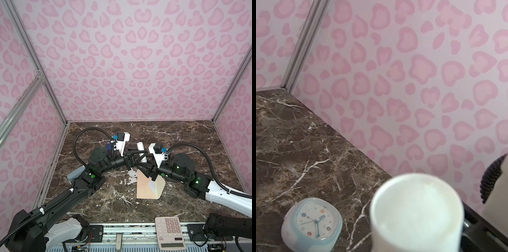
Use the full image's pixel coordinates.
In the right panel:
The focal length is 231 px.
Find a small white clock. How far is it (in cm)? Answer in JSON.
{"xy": [311, 229], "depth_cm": 41.4}
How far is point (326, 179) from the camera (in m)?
0.568
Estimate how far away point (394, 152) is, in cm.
78.8
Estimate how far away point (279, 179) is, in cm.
49.3
